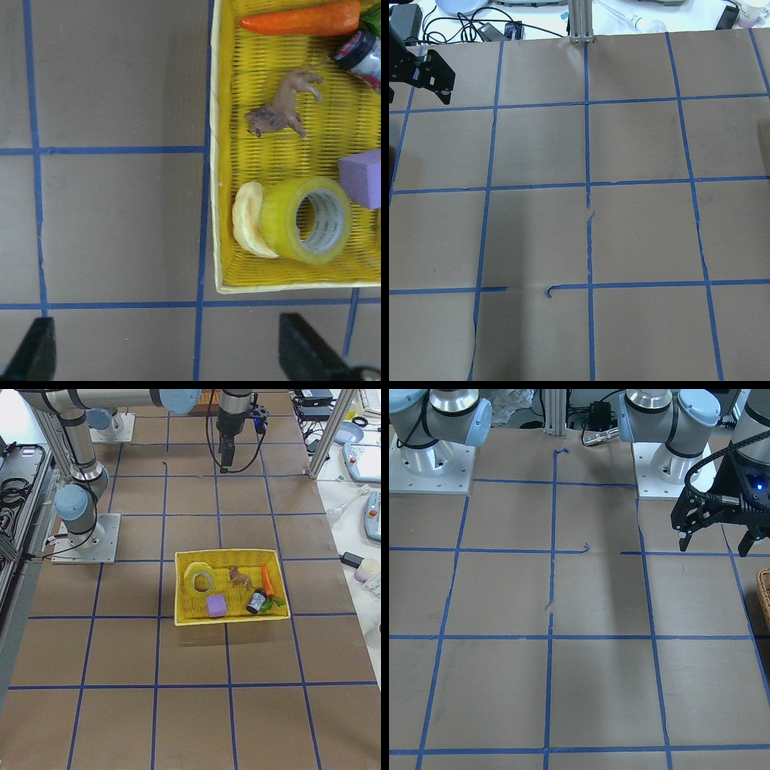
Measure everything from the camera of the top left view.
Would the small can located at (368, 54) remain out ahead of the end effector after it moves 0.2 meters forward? Yes
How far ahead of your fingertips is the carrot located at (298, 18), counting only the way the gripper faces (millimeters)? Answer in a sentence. For the fingertips to be even with the carrot located at (298, 18), the arm must advance 310 millimeters.
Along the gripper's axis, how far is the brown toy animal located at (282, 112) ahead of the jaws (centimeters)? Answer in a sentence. In the gripper's forward direction, the gap from the tips to the brown toy animal located at (282, 112) measures 32 centimeters.
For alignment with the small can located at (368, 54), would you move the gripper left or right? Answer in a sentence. To grasp the small can located at (368, 54), the jaws have to slide right.
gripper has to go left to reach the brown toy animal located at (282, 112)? No
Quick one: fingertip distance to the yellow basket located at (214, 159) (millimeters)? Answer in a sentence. The straight-line distance between the gripper tips and the yellow basket located at (214, 159) is 308 millimeters.
